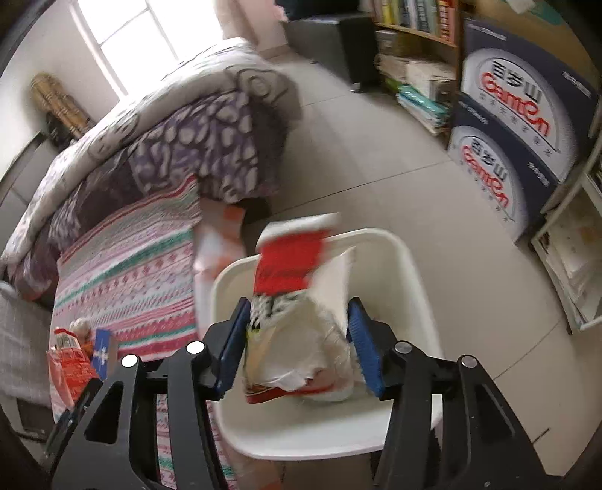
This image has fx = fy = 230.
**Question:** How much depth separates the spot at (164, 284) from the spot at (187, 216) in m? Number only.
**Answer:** 0.083

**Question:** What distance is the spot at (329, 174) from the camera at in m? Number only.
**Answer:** 0.672

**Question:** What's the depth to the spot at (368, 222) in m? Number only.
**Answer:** 0.562

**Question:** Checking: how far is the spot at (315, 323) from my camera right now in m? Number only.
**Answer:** 0.099

